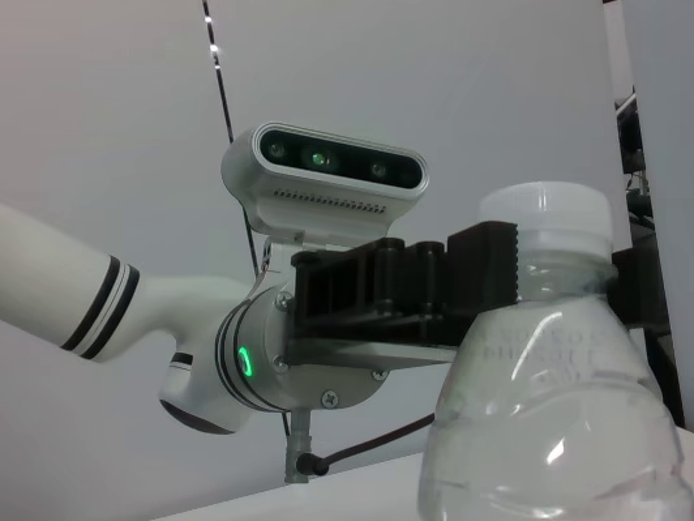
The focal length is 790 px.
[request] Which one is closer up, the spot at pixel (x=154, y=443) or the spot at pixel (x=296, y=173)?
[reply] spot at pixel (x=296, y=173)
[request] Please tell me the depth of the spot at pixel (x=689, y=388) as seen from the camera. (in cm)
[reply] 84.6
[request] Along the viewing direction, how far away is the spot at pixel (x=453, y=16) (cm)?
[reply] 80.2
[request] what is distance of the spot at pixel (x=236, y=92) to the camera
(in cm)
[reply] 76.9
